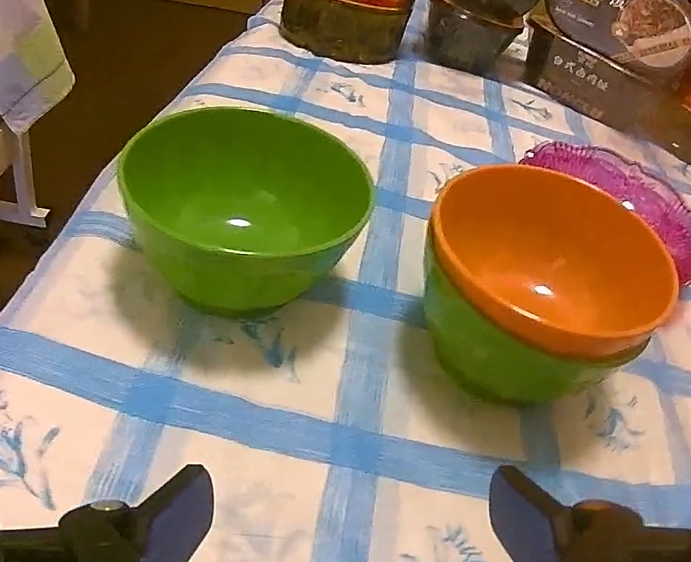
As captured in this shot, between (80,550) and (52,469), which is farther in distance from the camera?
(52,469)

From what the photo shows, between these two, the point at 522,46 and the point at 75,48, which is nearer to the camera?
the point at 522,46

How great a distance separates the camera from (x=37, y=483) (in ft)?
0.846

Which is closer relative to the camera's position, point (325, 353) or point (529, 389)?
point (529, 389)

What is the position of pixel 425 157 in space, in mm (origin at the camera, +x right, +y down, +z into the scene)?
(74, -116, 561)

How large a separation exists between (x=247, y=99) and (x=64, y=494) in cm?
41.8

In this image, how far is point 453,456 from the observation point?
1.078 feet

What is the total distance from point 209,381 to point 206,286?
2.08 inches

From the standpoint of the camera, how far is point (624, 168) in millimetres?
553

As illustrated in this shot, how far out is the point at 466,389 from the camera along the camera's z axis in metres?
0.364

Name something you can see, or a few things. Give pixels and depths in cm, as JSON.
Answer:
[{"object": "orange bowl", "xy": [549, 255], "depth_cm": 39.7}, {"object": "green bowl", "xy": [500, 348], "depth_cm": 30.4}, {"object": "blue-checked tablecloth", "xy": [286, 415], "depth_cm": 32.5}]

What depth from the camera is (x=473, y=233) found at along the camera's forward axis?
15.14 inches

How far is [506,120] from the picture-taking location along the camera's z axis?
67.3 centimetres

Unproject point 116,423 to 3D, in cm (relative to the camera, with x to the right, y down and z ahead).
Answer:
(-11.9, 7.2, 29.4)

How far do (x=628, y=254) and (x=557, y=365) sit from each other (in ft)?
0.383

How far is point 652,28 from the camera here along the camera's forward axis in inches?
26.66

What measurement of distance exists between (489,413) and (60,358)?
253 mm

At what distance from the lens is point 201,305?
0.362 m
